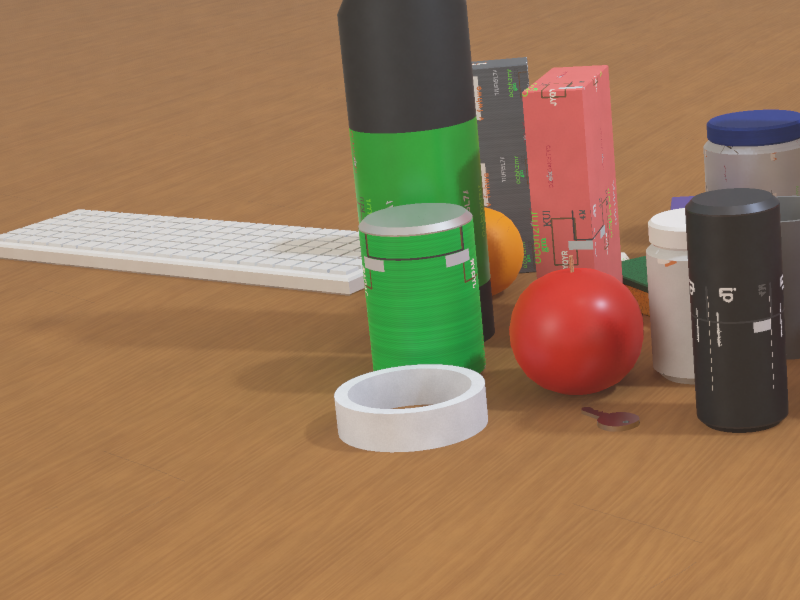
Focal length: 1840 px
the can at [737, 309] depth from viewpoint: 1.034 m
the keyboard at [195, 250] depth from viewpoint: 1.557 m
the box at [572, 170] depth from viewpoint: 1.208 m
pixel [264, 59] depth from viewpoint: 2.802 m
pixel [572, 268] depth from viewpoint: 1.138 m
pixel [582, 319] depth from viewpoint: 1.109 m
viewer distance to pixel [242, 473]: 1.073 m
